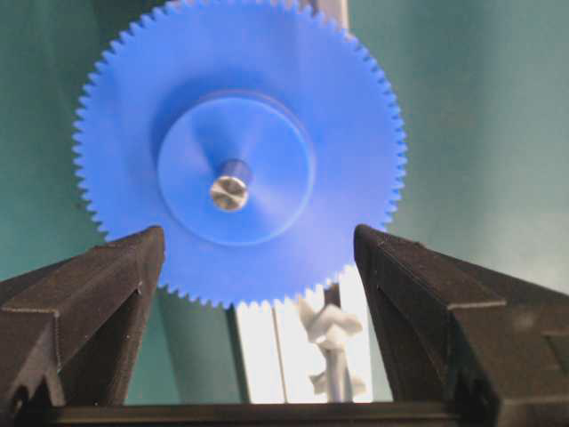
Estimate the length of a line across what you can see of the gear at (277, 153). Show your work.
True span ≈ 11.7 cm
Edges: (76, 153), (403, 153)
Apparent span = 403 − 76 = 327 px
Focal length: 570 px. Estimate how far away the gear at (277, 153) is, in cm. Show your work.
Depth = focal length × true span ÷ apparent span = 570 × 11.7 ÷ 327 = 20.4 cm
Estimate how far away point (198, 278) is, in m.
0.22
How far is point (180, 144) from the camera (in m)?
0.19
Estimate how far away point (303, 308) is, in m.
0.25
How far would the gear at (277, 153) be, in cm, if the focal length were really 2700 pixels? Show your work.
Depth = focal length × true span ÷ apparent span = 2700 × 11.7 ÷ 327 = 96.6 cm
